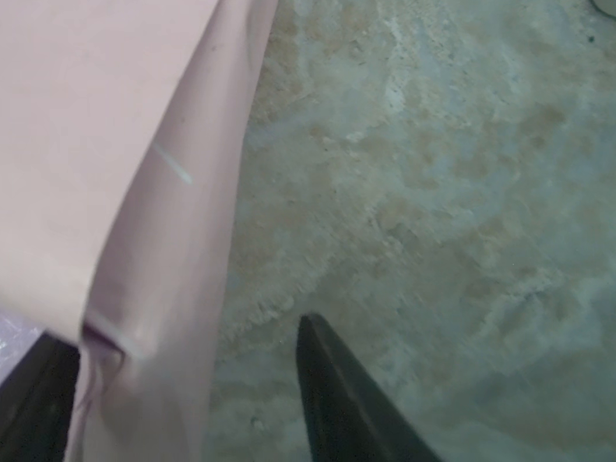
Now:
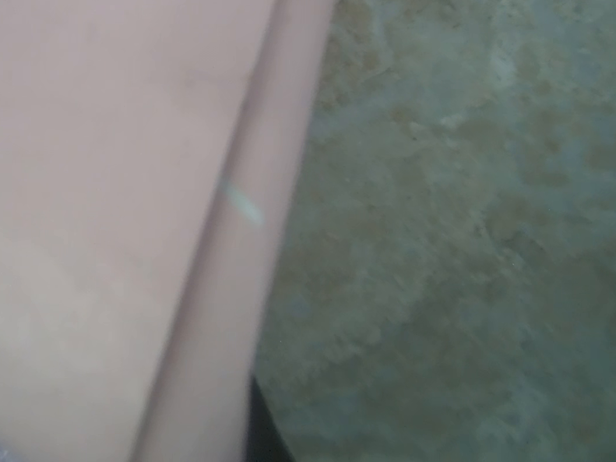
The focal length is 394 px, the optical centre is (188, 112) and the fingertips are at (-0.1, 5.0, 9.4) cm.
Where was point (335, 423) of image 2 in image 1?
[254, 372]
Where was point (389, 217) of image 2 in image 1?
[303, 210]
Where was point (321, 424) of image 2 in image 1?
[244, 373]
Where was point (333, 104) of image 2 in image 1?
[265, 120]
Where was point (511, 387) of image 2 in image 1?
[388, 343]
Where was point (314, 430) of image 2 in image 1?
[238, 378]
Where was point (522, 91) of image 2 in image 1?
[408, 116]
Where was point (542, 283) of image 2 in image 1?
[415, 263]
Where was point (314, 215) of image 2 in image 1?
[247, 208]
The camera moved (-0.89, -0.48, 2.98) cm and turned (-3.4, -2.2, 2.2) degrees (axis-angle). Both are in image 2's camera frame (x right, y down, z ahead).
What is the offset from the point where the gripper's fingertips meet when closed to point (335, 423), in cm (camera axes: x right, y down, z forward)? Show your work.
Same point in image 1: (254, 372)
Lens distortion: small
Corrected for the turn = (254, 372) rotated by (3.4, 2.2, -2.2) degrees = (276, 339)
Disparity in y = 339 - 423 = -84 px
Pixels from centre = 339 - 112 = 227 px
Depth = (focal length * move down - pixels from centre * move ahead) / disparity = (394 * (-0.48) - 227 * 2.98) / (-84) = (-189.12 - 676.46) / (-84) = -865.58 / (-84) = 10.3 cm
Right of the camera ~ 3.9 cm
Down from the camera ~ 7.7 cm
From the fingertips = (right, down, depth) - fingertips = (3.9, 7.7, 10.3) - (-0.1, 5.0, 9.4) = (4.0, 2.7, 0.9) cm
Between the fingers? no
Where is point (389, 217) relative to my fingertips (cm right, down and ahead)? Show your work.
Same point in image 1: (303, 210)
Lens distortion: small
Corrected for the turn = (303, 210) rotated by (3.4, 2.2, -2.2) degrees = (321, 182)
Disparity in x = 321 - 389 = -68 px
Pixels from centre = 321 - 188 = 133 px
Depth = (focal length * move right - pixels from centre * move ahead) / disparity = (394 * (-0.89) - 133 * 2.98) / (-68) = (-350.66 - 396.34) / (-68) = -747 / (-68) = 11.0 cm
Right of the camera = (x - centre x) * depth / focal length = (389 - 188) * 11.0 / 394 = 5.6 cm
Down from the camera = (y - centre y) * depth / focal length = (217 - 112) * 11.0 / 394 = 2.9 cm
From the fingertips = (right, down, depth) - fingertips = (5.6, 2.9, 11.0) - (-0.1, 5.0, 9.4) = (5.7, -2.1, 1.6) cm
Between the fingers? no
